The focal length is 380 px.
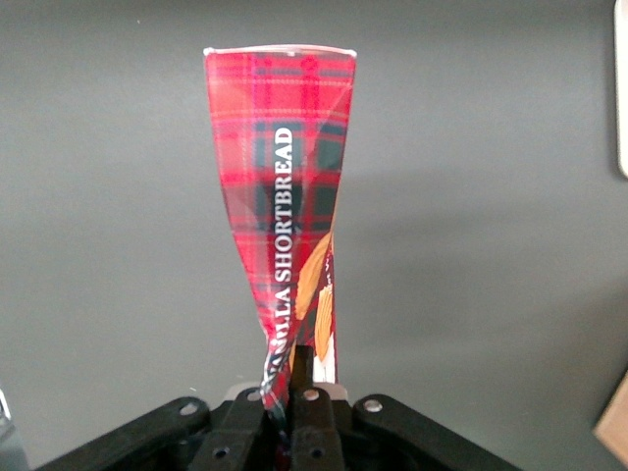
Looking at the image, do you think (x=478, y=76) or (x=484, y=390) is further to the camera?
(x=484, y=390)

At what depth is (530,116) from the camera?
0.530 m

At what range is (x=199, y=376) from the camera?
2.043ft

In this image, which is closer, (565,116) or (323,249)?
(323,249)

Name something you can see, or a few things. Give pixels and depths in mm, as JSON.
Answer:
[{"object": "red cookie box", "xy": [284, 216], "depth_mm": 99}]

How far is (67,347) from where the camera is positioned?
0.608 metres

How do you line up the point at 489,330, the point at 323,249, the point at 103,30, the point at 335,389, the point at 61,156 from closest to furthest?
the point at 323,249
the point at 335,389
the point at 103,30
the point at 61,156
the point at 489,330

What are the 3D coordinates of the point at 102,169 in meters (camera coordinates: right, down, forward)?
(-0.307, -0.102, 0.541)

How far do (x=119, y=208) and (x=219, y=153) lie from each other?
1.730ft

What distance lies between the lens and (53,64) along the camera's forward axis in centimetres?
50.8

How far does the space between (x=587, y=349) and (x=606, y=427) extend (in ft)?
0.449

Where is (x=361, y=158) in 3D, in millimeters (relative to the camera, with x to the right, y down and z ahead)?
(64, -117, 541)

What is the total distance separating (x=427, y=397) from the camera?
63.6 centimetres

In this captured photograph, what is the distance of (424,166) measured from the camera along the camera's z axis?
0.545 metres

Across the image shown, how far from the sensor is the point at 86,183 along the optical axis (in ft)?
1.792

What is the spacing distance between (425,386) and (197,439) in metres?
0.598

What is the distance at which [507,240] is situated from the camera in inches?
22.54

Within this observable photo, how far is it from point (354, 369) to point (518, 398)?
11.21 inches
